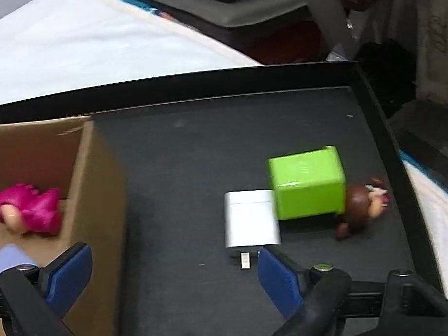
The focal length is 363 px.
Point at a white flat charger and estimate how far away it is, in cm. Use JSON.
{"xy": [251, 223], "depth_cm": 26.0}
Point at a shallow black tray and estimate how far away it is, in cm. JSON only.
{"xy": [261, 104], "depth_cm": 35.4}
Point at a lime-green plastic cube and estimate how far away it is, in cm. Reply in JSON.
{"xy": [307, 182], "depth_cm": 24.2}
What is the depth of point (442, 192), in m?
0.253
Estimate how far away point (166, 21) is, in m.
0.493
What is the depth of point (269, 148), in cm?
32.1
